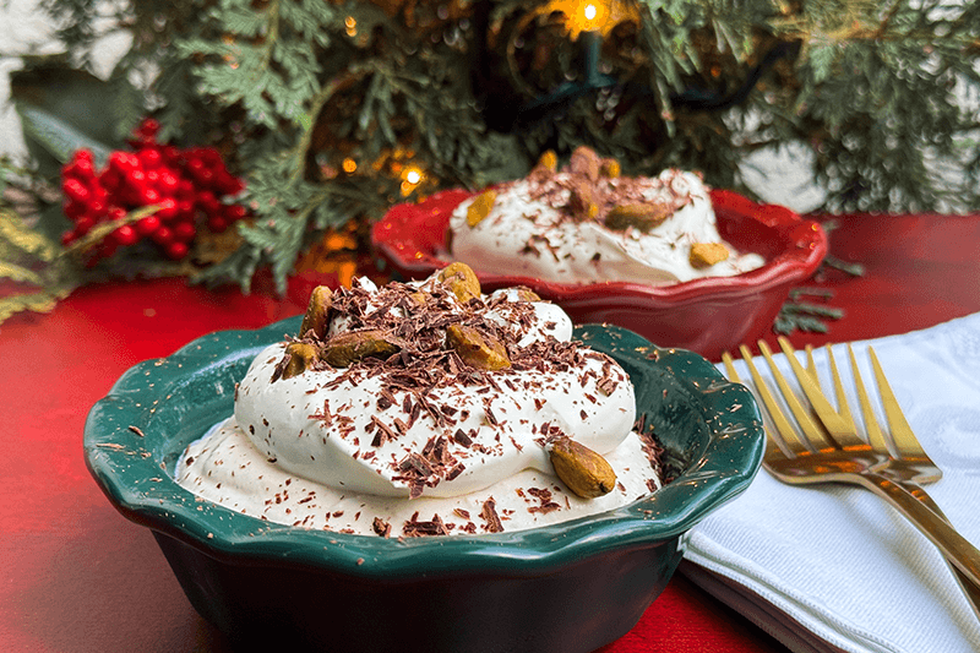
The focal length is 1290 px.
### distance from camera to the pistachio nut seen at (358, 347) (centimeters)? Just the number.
32.0

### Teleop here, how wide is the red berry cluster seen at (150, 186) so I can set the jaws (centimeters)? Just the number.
7.6

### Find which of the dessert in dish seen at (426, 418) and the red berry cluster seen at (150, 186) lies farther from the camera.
red berry cluster

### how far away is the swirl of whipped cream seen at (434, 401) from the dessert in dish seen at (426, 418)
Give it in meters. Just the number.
0.005

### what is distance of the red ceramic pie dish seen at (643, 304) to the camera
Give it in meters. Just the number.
0.429

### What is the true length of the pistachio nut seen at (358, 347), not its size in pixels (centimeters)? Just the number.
1.9

